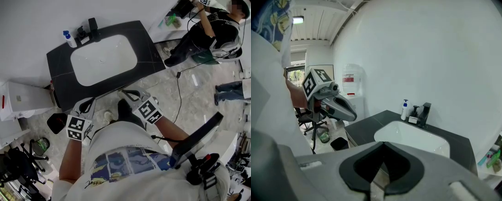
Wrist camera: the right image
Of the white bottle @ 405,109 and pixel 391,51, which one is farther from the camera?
Pixel 391,51
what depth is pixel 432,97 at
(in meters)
0.411 meters
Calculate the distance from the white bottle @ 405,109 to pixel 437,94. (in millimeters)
267 millimeters
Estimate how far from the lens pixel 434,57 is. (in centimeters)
35.2 centimeters
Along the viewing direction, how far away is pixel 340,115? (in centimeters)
18.0 centimeters
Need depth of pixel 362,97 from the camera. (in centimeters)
105.2 centimeters
